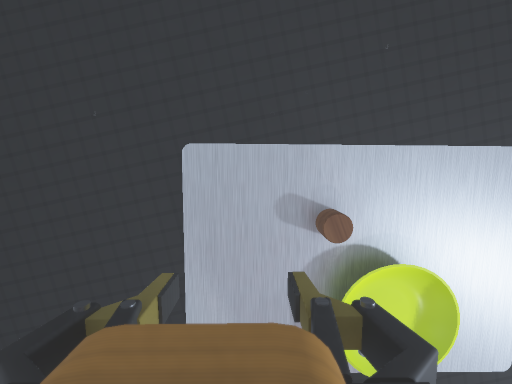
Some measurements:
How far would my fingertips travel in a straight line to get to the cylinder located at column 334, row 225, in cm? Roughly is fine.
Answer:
Close to 19 centimeters.
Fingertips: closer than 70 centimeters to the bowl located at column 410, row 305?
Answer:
Yes.
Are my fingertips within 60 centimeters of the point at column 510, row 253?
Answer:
Yes.
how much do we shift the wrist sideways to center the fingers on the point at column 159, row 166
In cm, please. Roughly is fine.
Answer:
Maybe 11 centimeters left.
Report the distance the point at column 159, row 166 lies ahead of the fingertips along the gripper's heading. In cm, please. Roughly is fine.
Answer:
The point at column 159, row 166: 19 centimeters.
